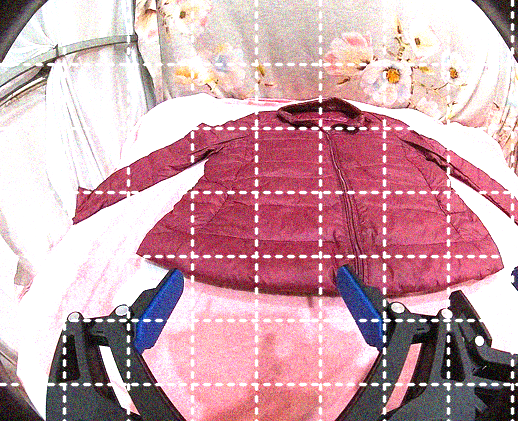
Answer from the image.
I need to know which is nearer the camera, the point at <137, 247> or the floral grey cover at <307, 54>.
point at <137, 247>
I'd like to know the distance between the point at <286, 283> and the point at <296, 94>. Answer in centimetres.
68.1
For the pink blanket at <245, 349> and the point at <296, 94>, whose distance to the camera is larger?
point at <296, 94>
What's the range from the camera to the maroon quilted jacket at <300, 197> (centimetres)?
26.8
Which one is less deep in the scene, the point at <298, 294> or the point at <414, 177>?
point at <298, 294>
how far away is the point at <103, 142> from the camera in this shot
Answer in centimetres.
44.7
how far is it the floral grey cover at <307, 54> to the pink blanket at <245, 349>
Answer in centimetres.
73.5
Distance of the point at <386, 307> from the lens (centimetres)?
6.5
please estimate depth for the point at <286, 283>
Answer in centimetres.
17.5
